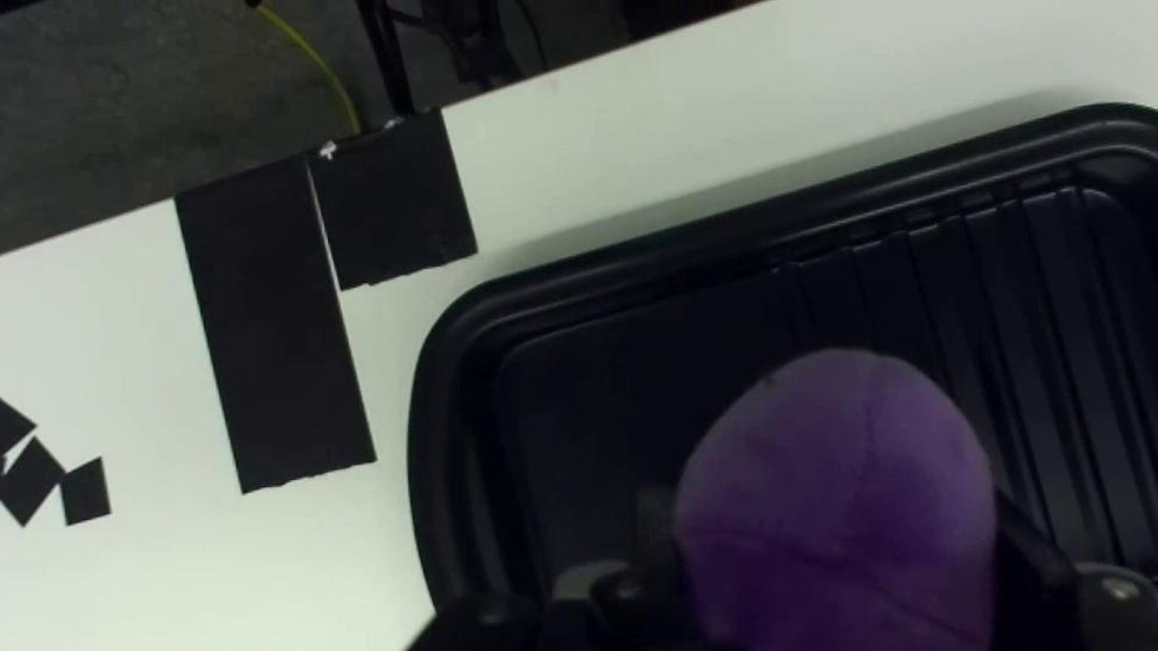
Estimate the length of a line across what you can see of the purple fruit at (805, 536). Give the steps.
True size ≈ 5.4 cm
Endpoints: (673, 533), (994, 542)
Apparent size = √((994 − 673)² + (542 − 533)²) = 321 px
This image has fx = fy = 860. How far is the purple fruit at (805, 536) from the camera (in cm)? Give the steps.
Depth = focal length × true size ÷ apparent size = 860 × 5.4 ÷ 321 = 14.5 cm
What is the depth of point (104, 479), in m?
0.306
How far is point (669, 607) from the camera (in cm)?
12.0
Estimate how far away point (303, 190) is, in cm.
29.8
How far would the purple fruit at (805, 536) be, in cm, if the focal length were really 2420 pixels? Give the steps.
Depth = focal length × true size ÷ apparent size = 2420 × 5.4 ÷ 321 = 40.7 cm
